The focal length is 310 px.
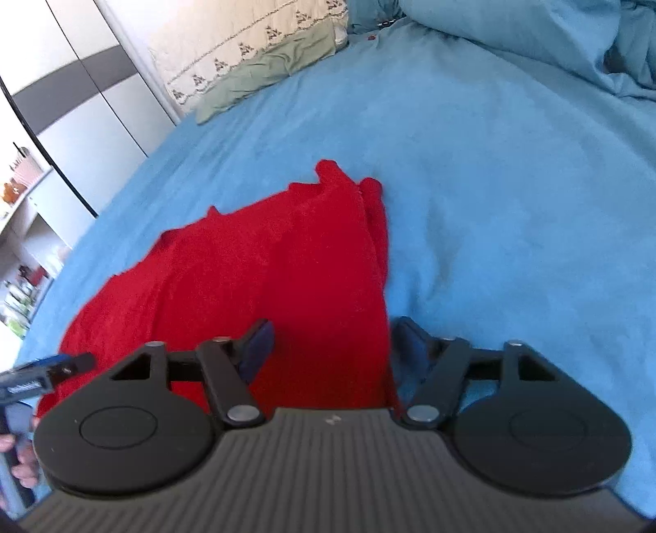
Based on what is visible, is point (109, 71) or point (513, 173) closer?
point (513, 173)

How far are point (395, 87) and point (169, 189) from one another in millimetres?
463

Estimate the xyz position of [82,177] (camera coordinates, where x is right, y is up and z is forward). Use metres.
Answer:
(-1.060, 0.347, 0.931)

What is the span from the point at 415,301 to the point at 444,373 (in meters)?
0.07

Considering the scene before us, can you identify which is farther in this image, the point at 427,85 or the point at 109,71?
the point at 109,71

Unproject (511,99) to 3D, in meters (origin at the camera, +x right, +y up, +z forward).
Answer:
(0.160, 0.143, 0.211)

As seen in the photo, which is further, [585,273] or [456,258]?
[456,258]

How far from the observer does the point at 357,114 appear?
339 millimetres

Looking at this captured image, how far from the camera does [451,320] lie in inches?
5.12

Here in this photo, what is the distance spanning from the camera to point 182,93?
132.4cm

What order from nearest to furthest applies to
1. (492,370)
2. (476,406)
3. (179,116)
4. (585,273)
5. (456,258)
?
(476,406), (492,370), (585,273), (456,258), (179,116)

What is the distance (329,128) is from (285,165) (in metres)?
0.07

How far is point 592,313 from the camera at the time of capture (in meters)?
0.10

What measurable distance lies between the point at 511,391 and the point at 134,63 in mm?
2130

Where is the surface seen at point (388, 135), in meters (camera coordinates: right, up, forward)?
(0.052, 0.117, 0.267)

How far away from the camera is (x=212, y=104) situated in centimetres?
98.5

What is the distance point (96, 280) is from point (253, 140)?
14.81 inches

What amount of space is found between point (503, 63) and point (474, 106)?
12.0cm

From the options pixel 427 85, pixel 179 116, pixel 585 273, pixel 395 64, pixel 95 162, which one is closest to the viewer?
pixel 585 273

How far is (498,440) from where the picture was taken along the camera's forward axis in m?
0.05

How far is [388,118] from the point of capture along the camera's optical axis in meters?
0.29

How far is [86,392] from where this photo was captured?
0.170 feet

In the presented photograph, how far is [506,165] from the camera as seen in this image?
17.1cm
